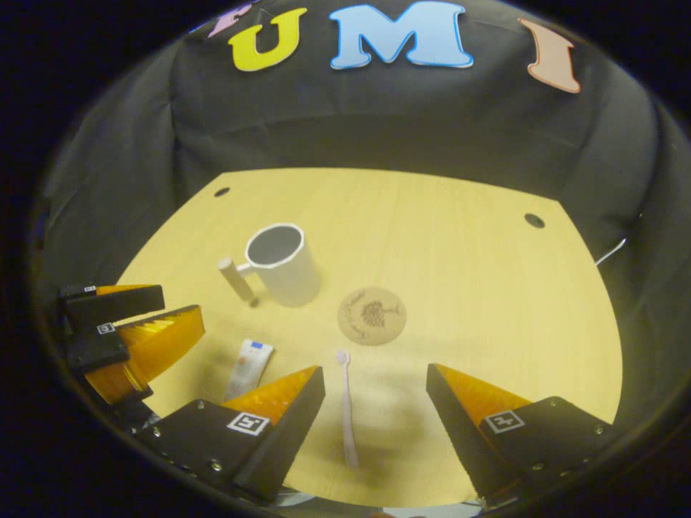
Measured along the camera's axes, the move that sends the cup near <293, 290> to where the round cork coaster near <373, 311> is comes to 4.1 in right, 1.4 in down and 1.1 in forward.
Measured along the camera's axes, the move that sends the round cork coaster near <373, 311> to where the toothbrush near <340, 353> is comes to 1.6 in left, 2.2 in down and 1.6 in back.
